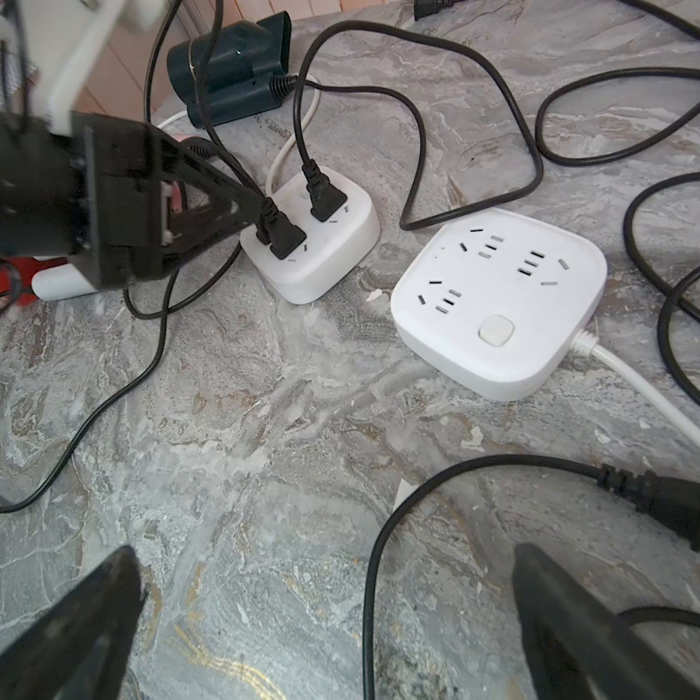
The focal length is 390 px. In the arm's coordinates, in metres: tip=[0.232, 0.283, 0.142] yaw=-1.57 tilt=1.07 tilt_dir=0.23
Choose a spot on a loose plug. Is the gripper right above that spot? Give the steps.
Loose plug: pixel (670, 505)
Spot straight below the gripper: (429, 590)
Offset right in the image ≈ 0.107 m
Offset up in the image ≈ 0.028 m
Image right, in the arm's axes = (cos(yaw), sin(yaw)) = (cos(-1.57), sin(-1.57)) = (0.001, -1.000)
Image up, in the arm's axes = (-sin(yaw), cos(yaw)) = (1.000, 0.001)
Move = offset right × image right + offset up × image up = 0.107 × (0.001, -1.000) + 0.028 × (1.000, 0.001) = (0.028, -0.107) m
Goal = tip + move = (0.232, 0.283) + (0.028, -0.107) = (0.260, 0.176) m
Distance to move = √(0.028² + (-0.107)²) = 0.111 m
Lined up (within 0.02 m)? 0.111 ≥ 0.02, so no
